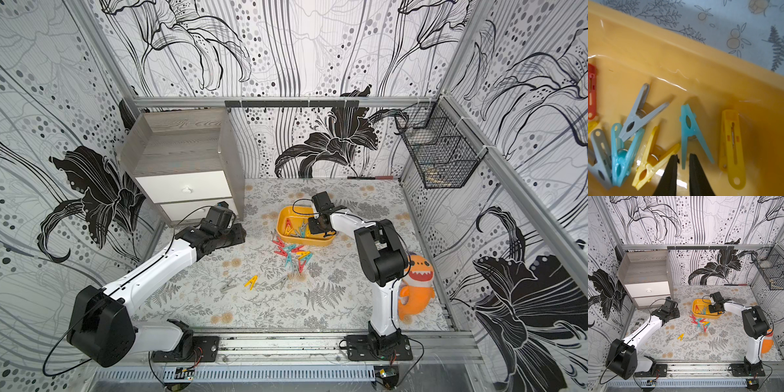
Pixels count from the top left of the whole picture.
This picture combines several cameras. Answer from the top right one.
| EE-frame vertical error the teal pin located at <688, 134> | up: 1.3 centimeters |
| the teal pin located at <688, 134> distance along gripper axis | 1.5 centimeters |
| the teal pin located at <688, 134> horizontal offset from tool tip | right: 0.5 centimeters |
